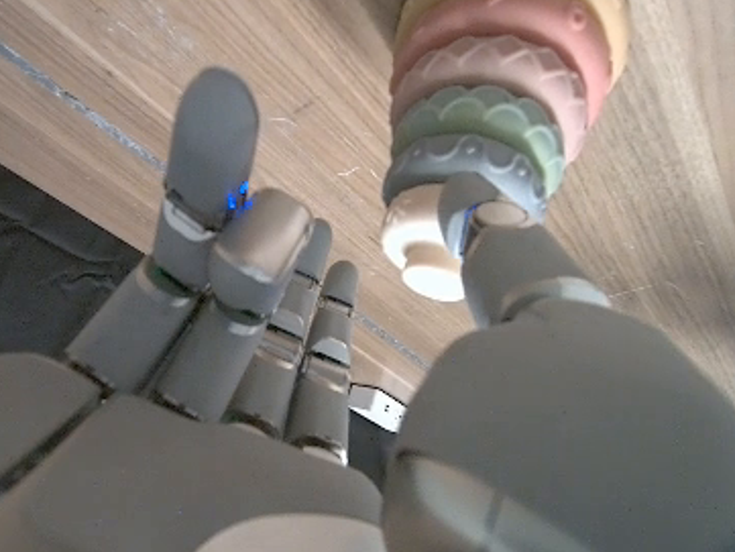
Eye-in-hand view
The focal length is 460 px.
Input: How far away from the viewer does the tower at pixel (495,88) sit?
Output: roughly 17.0 centimeters
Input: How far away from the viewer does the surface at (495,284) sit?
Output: roughly 8.7 centimeters
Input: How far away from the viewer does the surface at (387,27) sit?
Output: roughly 22.9 centimeters
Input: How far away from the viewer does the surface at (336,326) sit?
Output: roughly 14.7 centimeters
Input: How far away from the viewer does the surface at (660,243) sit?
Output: roughly 30.9 centimeters
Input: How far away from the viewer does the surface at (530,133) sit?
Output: roughly 16.8 centimeters
